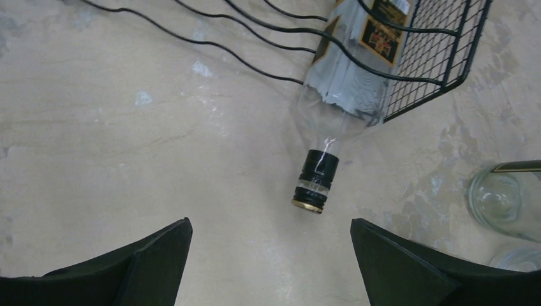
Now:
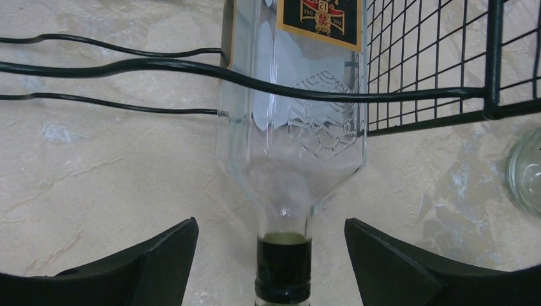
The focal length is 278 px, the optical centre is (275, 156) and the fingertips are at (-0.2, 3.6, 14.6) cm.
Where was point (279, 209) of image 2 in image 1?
[325, 137]
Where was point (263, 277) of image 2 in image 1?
[307, 169]
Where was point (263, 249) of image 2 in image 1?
[312, 153]
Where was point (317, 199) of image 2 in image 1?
[348, 139]
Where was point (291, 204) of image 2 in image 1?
[333, 136]
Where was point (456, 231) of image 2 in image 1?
[425, 216]
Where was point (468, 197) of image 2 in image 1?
[439, 196]
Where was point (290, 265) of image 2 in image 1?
[325, 165]
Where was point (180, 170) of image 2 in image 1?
[263, 114]
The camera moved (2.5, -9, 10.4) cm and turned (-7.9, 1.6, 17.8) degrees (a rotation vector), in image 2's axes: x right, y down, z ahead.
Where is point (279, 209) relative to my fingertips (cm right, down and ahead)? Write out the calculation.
Match in image 1: (325, 137)
Lens distortion: small
With the camera's turn undone = (325, 137) rotated by (7.9, -1.6, -17.8) degrees = (304, 85)
Parallax in y = 85 - 209 = -124 px
Pixels from centre = 85 - 156 = -71 px
Depth = (focal length * move down - pixels from centre * move ahead) / parallax = (278 * (-9) - (-71) * 10.4) / (-124) = (-2502 - (-738.4)) / (-124) = -1763.6 / (-124) = 14.2 cm
Right of the camera = (x - centre x) * depth / focal length = (279 - 275) * 14.2 / 278 = 0.2 cm
Down from the camera = (y - centre y) * depth / focal length = (209 - 156) * 14.2 / 278 = 2.7 cm
From the fingertips = (right, down, depth) - fingertips = (0.2, 2.7, 14.2) - (-0.2, 3.6, 14.6) = (0.4, -0.9, -0.4) cm
Is that point where the fingertips would close? yes
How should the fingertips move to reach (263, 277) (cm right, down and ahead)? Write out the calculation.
Match in image 1: (307, 169)
Lens distortion: small
With the camera's turn undone = (307, 169) rotated by (7.9, -1.6, -17.8) degrees = (296, 122)
Parallax in y = 122 - 277 = -155 px
Pixels from centre = 122 - 156 = -34 px
Depth = (focal length * move down - pixels from centre * move ahead) / parallax = (278 * (-9) - (-34) * 10.4) / (-155) = (-2502 - (-353.6)) / (-155) = -2148.4 / (-155) = 13.9 cm
Right of the camera = (x - centre x) * depth / focal length = (263 - 275) * 13.9 / 278 = -0.6 cm
Down from the camera = (y - centre y) * depth / focal length = (277 - 156) * 13.9 / 278 = 6.1 cm
From the fingertips = (right, down, depth) - fingertips = (-0.6, 6.1, 13.9) - (-0.2, 3.6, 14.6) = (-0.4, 2.5, -0.7) cm
Is that point where the fingertips would close? maybe
